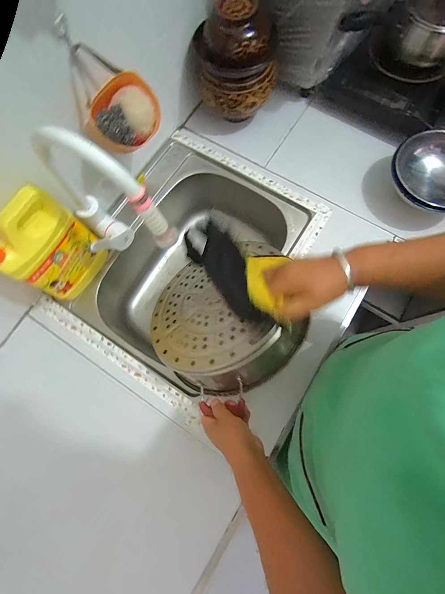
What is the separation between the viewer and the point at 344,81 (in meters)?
0.70

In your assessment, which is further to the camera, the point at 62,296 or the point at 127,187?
the point at 62,296

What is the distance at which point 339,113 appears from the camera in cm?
74.0

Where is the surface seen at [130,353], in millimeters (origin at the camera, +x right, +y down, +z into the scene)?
(-194, 119, 585)

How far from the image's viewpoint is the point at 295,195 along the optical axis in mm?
675

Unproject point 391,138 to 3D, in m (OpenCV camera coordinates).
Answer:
(0.435, -0.409, 0.720)

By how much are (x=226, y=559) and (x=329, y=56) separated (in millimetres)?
1055

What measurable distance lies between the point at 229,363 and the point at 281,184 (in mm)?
484

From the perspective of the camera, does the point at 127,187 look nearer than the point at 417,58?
Yes

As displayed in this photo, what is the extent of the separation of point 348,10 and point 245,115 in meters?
0.27

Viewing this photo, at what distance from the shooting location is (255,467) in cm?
36.1

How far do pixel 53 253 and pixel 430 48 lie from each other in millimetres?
930

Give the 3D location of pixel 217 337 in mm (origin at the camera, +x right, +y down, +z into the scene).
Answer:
(-9, 68, 464)

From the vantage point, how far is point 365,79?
27.25 inches

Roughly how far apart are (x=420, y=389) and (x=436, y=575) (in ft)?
0.30

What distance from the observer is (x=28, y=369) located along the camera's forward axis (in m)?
0.61

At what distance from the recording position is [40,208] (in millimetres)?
450

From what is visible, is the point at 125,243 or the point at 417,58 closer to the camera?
the point at 125,243

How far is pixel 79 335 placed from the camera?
23.93 inches

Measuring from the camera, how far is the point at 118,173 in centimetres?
35.6

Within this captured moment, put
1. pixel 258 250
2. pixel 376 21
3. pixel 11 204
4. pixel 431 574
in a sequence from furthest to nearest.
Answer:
pixel 376 21
pixel 258 250
pixel 11 204
pixel 431 574

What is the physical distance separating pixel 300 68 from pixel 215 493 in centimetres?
98.6

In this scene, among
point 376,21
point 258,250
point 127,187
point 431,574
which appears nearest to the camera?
point 431,574
